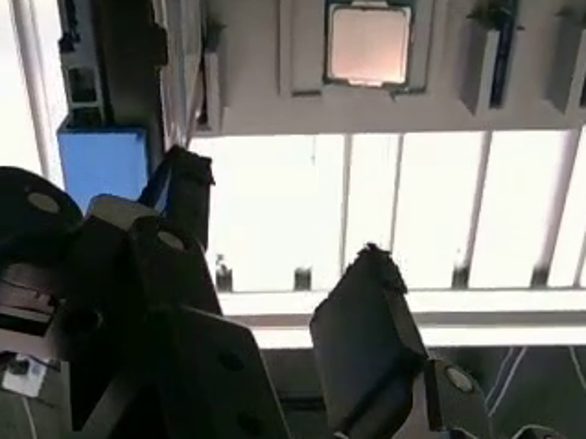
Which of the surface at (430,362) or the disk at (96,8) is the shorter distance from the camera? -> the surface at (430,362)
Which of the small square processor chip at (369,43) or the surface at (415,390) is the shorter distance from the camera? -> the surface at (415,390)
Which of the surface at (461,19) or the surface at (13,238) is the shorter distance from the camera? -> the surface at (13,238)
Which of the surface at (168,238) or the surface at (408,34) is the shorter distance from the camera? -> the surface at (168,238)
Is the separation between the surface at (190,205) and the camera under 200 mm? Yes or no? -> yes
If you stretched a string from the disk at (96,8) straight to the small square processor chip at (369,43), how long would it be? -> ~165 mm
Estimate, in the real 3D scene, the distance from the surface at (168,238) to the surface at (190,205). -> ~19 mm
